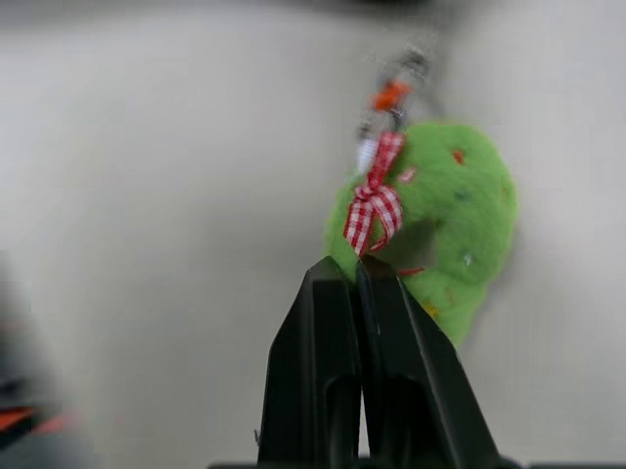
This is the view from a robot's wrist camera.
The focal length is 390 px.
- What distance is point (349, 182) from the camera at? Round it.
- Approximately 11 cm
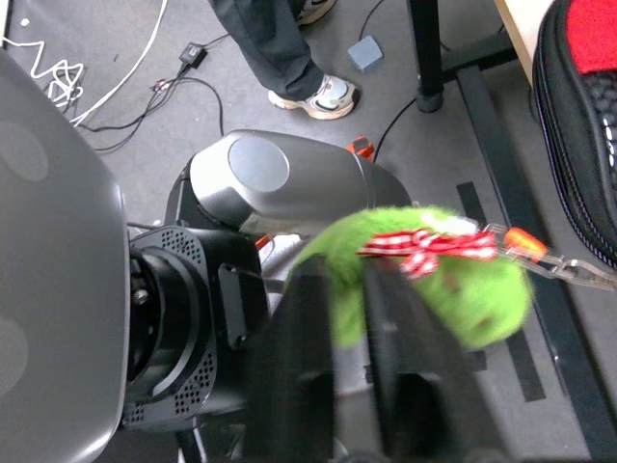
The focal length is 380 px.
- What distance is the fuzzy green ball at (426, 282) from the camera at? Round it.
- Approximately 9 cm
